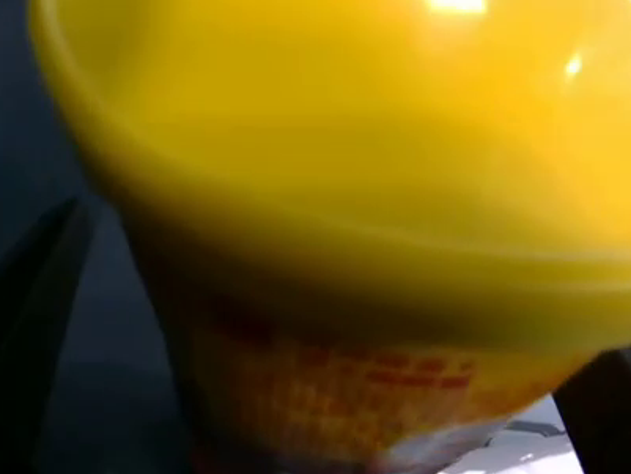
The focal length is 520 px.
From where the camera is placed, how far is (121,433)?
0.215 meters

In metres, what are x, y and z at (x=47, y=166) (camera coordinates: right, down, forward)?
(-0.164, -0.043, 0.302)

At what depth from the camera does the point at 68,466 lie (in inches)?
8.04

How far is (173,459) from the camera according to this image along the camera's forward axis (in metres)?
0.213

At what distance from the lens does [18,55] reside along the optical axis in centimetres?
36.6

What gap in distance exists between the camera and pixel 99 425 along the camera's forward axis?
216mm

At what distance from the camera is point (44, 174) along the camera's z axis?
29.8 cm

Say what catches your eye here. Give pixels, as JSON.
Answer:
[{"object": "can", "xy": [350, 388]}]

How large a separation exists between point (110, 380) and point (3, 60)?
0.898ft

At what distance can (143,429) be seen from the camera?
8.58 inches

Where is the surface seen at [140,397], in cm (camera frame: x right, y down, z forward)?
(-7.9, 7.2, 22.6)

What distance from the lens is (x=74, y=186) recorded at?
29.3 centimetres
